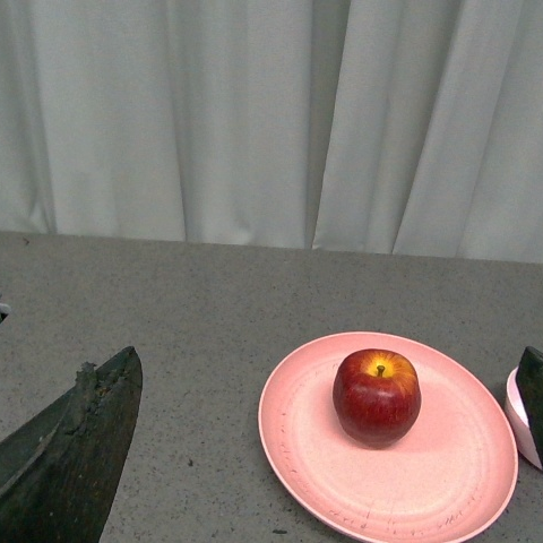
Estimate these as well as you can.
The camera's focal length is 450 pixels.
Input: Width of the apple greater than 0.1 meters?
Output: no
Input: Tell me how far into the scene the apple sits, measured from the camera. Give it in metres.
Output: 0.366
